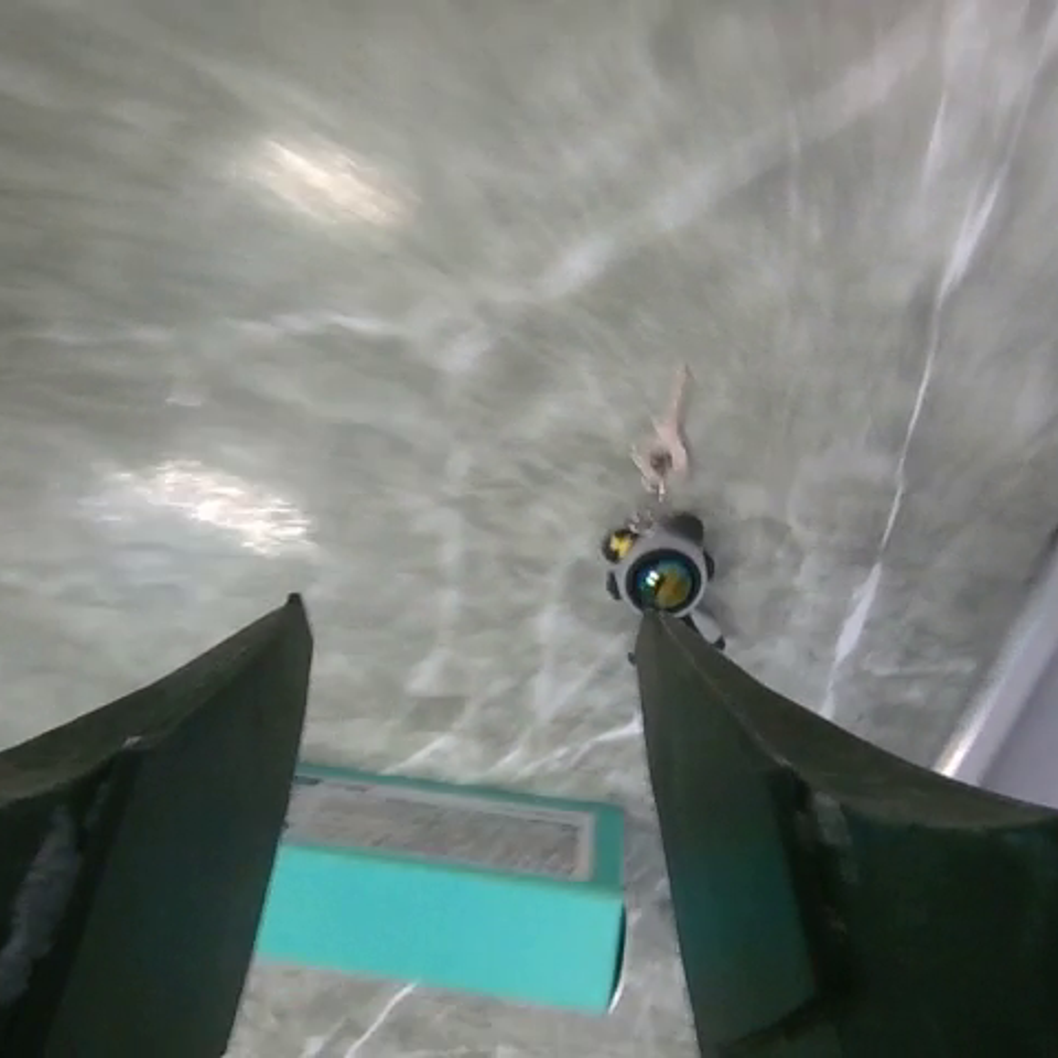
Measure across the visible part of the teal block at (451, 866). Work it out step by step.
True size ≈ 5.9 cm
Edge pixels: (434, 986), (464, 787)
Size in the image = √((464 - 434)² + (986 - 787)²) = 201 px
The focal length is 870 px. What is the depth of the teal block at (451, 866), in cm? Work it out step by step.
Depth = focal length × true size / size in the image = 870 × 5.9 / 201 = 25.5 cm
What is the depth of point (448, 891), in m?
0.248
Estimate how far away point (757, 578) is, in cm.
26.7
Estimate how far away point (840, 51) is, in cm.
23.6
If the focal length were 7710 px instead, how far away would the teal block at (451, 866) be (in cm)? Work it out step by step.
Depth = focal length × true size / size in the image = 7710 × 5.9 / 201 = 226.3 cm
